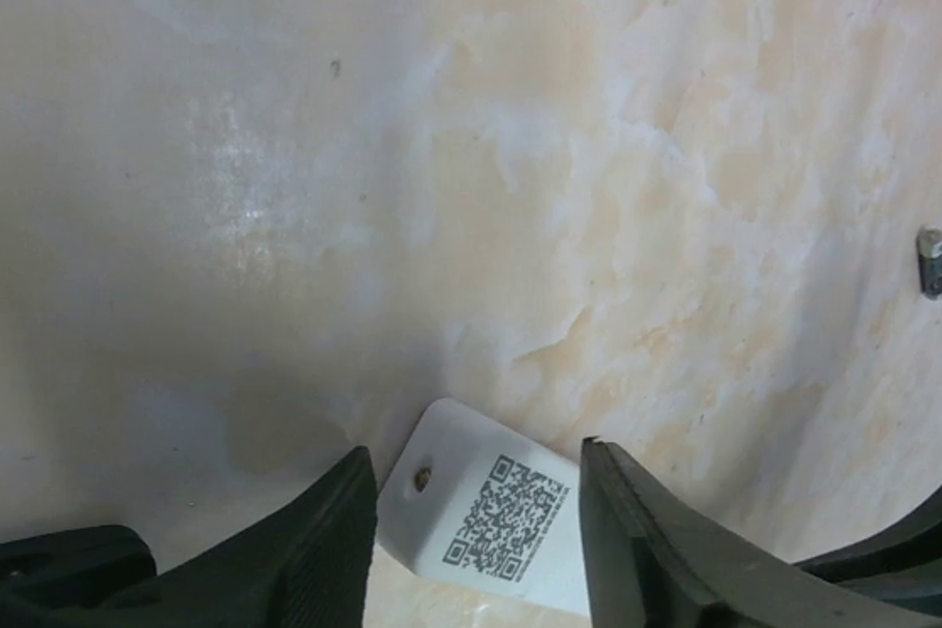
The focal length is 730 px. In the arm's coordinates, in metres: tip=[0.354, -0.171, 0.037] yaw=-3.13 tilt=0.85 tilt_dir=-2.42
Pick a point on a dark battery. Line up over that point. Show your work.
Dark battery: pixel (929, 238)
Spot straight below the gripper: (486, 461)
Gap right in the picture ≈ 0.274 m
Gap up in the picture ≈ 0.011 m
Picture right, in the arm's axes = (cos(yaw), sin(yaw)) = (cos(-3.13), sin(-3.13)) = (-1.000, -0.012)
Picture up, in the arm's axes = (-sin(yaw), cos(yaw)) = (0.012, -1.000)
Move = gap right · picture right + gap up · picture up = 0.274 · (-1.000, -0.012) + 0.011 · (0.012, -1.000) = (-0.274, -0.014) m
Goal = tip + move = (0.354, -0.171) + (-0.274, -0.014) = (0.080, -0.185) m
Distance to move = √((-0.274)² + (-0.014)²) = 0.274 m
Lined up before moving (within 0.02 m)? 0.274 ≥ 0.02, so no
